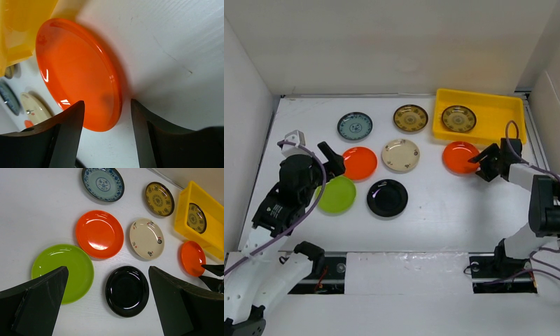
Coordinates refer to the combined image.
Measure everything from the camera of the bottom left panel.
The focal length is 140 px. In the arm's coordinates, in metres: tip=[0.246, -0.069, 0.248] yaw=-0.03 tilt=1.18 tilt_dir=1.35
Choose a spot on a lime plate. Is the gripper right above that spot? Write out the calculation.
Lime plate: pixel (77, 273)
Going straight down, the gripper lands at: (73, 280)
Gap right in the picture ~ 0.007 m
Gap up in the picture ~ 0.019 m
Picture right, in the arm's axes = (cos(yaw), sin(yaw)) = (cos(-0.03), sin(-0.03)) = (1.000, -0.030)
Picture up, in the arm's axes = (-sin(yaw), cos(yaw)) = (0.030, 1.000)
Move = gap right * picture right + gap up * picture up = 0.007 * (1.000, -0.030) + 0.019 * (0.030, 1.000) = (0.008, 0.019) m
Goal = tip + move = (0.246, -0.069) + (0.008, 0.019) = (0.254, -0.050) m
Distance to move = sqrt(0.008**2 + 0.019**2) = 0.021 m
Lined up (within 0.02 m)? 0.021 >= 0.02, so no
